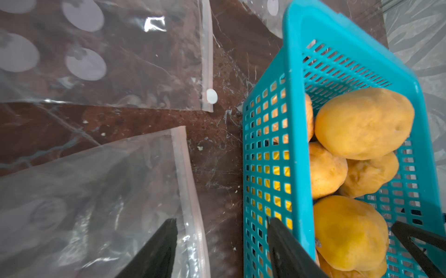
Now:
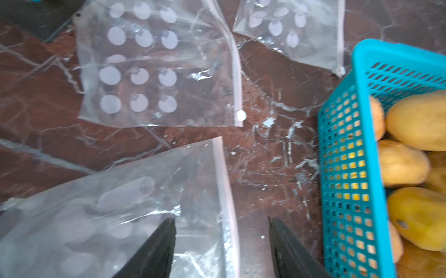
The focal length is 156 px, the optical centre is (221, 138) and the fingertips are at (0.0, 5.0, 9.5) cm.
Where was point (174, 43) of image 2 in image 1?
out of view
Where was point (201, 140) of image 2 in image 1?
[153, 131]
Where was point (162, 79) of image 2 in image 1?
[73, 15]
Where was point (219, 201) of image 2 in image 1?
[183, 220]
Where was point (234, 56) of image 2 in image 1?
[204, 5]
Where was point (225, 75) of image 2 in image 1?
[190, 32]
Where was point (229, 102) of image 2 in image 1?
[195, 75]
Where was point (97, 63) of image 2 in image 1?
out of view
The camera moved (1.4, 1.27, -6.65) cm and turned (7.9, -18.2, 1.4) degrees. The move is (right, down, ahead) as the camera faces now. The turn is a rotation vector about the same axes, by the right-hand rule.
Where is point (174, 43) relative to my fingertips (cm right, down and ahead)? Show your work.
Match in image 1: out of view, so can't triangulate
Depth by eye ≈ 25.2 cm
Right of the camera ≈ -7.6 cm
Down from the camera ≈ -14.4 cm
From the fingertips = (right, down, depth) - fingertips = (-7.6, -14.4, 25.2) - (0.0, 5.0, 9.5) = (-7.6, -19.4, 15.7) cm
If I closed now, would that point be between the fingertips? no
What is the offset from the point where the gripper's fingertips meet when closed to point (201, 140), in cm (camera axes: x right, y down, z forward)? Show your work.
Match in image 1: (153, 131)
Lens distortion: small
Without the rotation = (153, 131) rotated by (-7.9, 18.2, -1.4) degrees = (206, 153)
Parallax in y = 153 - 140 = 13 px
Pixels from centre = 153 - 138 = 15 px
Depth = (focal length * move down - pixels from centre * move ahead) / parallax = (156 * 1.27 - 15 * (-6.65)) / 13 = (198.12 - (-99.75)) / 13 = 297.87 / 13 = 22.9 cm
Right of the camera = (x - centre x) * depth / focal length = (201 - 221) * 22.9 / 156 = -2.9 cm
Down from the camera = (y - centre y) * depth / focal length = (140 - 138) * 22.9 / 156 = 0.3 cm
From the fingertips = (right, down, depth) - fingertips = (-2.9, 0.3, 22.9) - (0.0, 5.0, 9.5) = (-2.9, -4.7, 13.4) cm
If I closed now, would that point be between the fingertips? no
